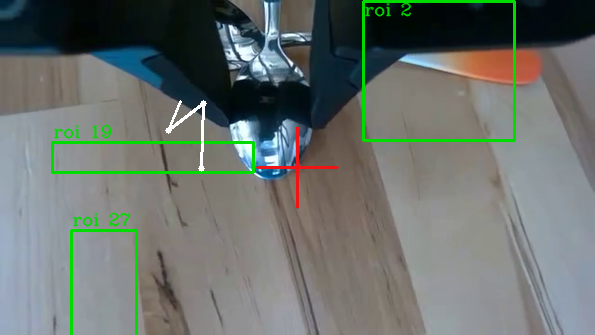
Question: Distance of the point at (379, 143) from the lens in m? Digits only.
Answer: 0.108

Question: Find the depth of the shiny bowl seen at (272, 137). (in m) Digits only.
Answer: 0.096

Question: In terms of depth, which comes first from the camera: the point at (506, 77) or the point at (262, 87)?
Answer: point at (262, 87)

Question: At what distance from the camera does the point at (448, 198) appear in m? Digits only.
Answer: 0.106

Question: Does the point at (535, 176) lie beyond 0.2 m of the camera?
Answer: No.

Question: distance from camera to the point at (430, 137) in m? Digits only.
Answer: 0.111

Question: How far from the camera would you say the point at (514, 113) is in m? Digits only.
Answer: 0.118

